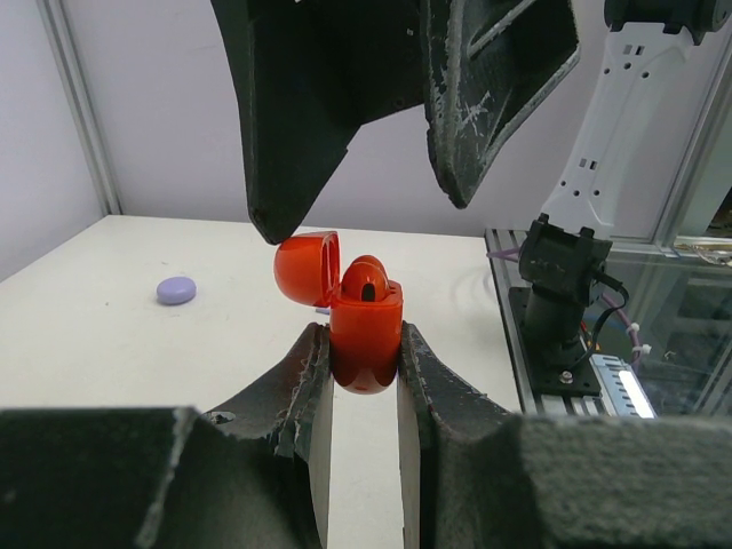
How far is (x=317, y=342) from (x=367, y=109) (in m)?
0.103

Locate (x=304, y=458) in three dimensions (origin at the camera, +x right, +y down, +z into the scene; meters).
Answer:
(-0.010, 0.030, 0.074)

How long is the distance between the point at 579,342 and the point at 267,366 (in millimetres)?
356

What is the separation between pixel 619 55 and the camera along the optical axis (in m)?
0.404

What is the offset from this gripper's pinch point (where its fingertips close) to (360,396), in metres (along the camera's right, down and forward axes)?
(-0.006, 0.101, 0.307)

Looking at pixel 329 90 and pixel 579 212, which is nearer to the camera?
pixel 329 90

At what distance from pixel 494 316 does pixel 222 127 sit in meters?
0.563

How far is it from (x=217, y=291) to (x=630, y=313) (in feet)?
1.839

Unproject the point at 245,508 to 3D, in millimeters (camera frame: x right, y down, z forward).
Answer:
(-14, 27, 53)

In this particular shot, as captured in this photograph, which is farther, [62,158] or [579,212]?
[62,158]

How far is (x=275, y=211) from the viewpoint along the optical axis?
134mm

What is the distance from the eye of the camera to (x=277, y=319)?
0.567 meters

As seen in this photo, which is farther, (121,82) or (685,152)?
(121,82)

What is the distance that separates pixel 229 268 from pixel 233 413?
634 mm

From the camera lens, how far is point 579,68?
0.675 metres

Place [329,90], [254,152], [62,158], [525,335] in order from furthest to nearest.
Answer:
[62,158], [525,335], [329,90], [254,152]

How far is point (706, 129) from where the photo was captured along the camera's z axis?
2.216 feet

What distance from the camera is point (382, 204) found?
820 millimetres

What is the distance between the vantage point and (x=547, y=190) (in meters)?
0.776

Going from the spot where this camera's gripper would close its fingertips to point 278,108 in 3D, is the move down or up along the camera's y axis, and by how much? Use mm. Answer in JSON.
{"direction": "up", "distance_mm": 72}

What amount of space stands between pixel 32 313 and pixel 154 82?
1.418 feet

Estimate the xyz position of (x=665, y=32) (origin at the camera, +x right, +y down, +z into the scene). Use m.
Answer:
(0.259, -0.214, 0.384)

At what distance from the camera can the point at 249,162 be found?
13.0 centimetres

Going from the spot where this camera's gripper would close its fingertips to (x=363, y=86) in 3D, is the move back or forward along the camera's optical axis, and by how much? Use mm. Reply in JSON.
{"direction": "forward", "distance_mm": 23}

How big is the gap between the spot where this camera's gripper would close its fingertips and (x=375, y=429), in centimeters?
29.8

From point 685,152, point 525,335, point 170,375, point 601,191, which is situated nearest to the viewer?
point 601,191

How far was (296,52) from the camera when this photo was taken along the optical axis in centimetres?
15.0
